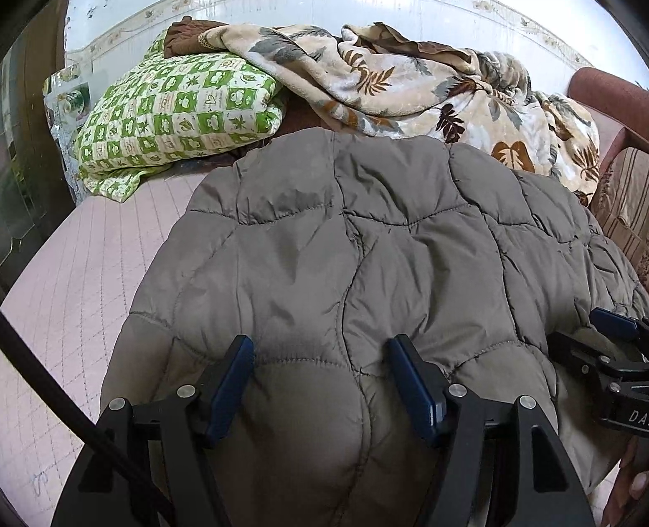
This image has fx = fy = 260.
Input: What's the distance from my viewpoint to the point at (x=221, y=81), in centimetres?
Output: approximately 29.4 centimeters
Input: Give me the depth of the point at (x=159, y=266). In centimetres, please.
Output: approximately 14.9 centimeters
Input: Tell me the distance between the camera and the point at (x=312, y=462). In centimetres, please.
Output: approximately 7.6 centimeters
Input: Give me the depth of the point at (x=246, y=333). In centimetres, please.
Output: approximately 11.4 centimeters
